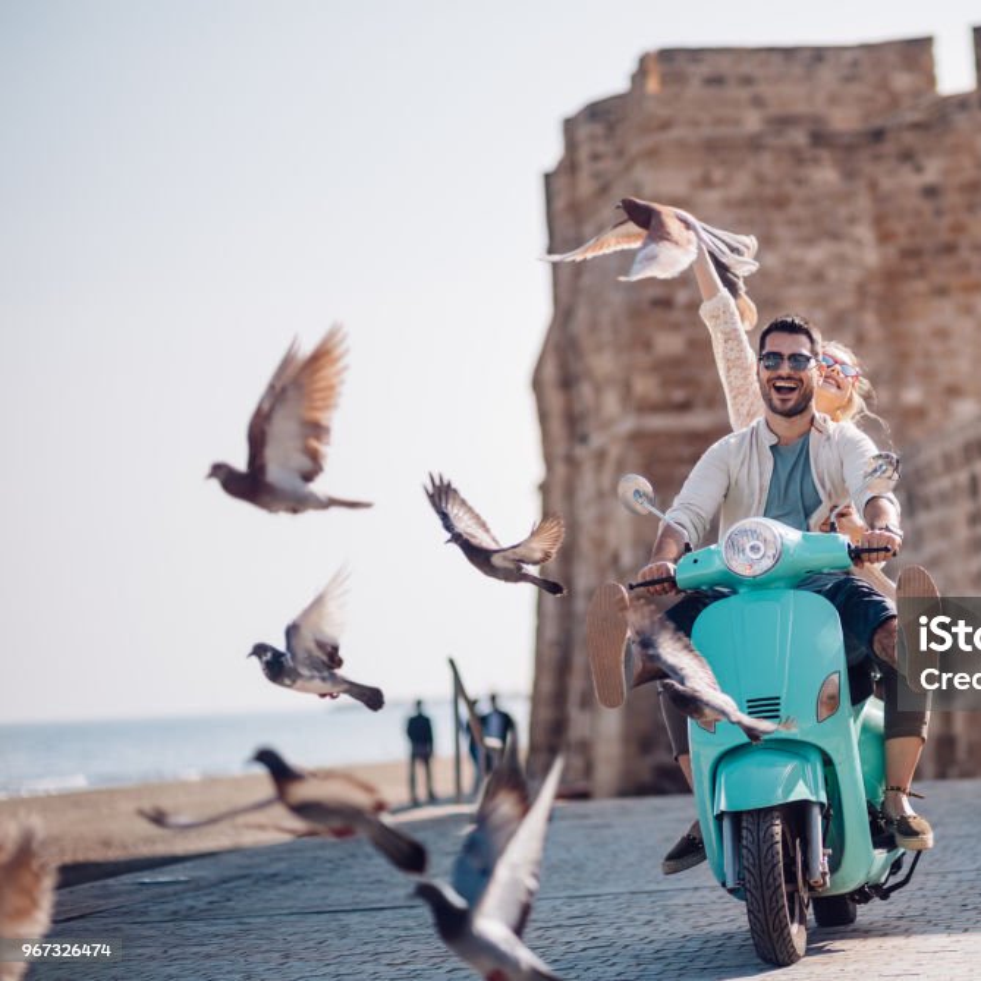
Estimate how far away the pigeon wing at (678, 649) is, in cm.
572.7
